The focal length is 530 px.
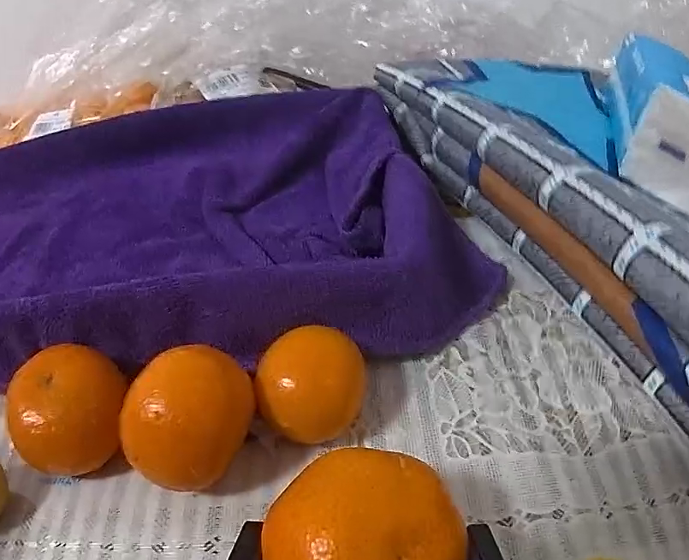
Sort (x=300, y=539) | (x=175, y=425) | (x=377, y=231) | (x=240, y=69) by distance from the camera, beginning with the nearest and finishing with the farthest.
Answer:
1. (x=300, y=539)
2. (x=175, y=425)
3. (x=377, y=231)
4. (x=240, y=69)

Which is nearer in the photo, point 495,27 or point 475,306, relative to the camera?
point 475,306

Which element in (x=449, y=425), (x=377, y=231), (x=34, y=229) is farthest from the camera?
(x=34, y=229)

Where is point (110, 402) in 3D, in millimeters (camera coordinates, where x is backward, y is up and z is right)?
(-140, -32, -68)

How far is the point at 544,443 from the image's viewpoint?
0.144 m

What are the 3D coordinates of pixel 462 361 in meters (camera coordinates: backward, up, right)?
(-0.172, -0.027, 0.039)

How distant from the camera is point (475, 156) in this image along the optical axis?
23.1 centimetres

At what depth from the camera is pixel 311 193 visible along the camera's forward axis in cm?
26.3

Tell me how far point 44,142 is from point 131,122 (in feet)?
0.223

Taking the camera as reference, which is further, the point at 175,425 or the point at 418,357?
the point at 418,357

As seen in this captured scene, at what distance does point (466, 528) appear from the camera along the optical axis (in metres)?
0.100

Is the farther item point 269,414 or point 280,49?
point 280,49

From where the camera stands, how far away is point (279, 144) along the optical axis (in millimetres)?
300

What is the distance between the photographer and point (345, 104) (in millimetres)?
303

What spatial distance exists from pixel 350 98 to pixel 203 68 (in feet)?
0.484

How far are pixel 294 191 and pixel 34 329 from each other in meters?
0.146

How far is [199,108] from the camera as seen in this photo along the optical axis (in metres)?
0.320

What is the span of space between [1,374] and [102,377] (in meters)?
0.060

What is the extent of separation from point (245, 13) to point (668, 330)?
1.291 ft

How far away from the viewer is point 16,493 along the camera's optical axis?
137 mm

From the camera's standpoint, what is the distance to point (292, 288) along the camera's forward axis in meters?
0.156

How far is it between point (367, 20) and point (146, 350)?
35.3 cm

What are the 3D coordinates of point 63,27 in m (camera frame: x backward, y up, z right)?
(-0.417, 0.259, -0.264)
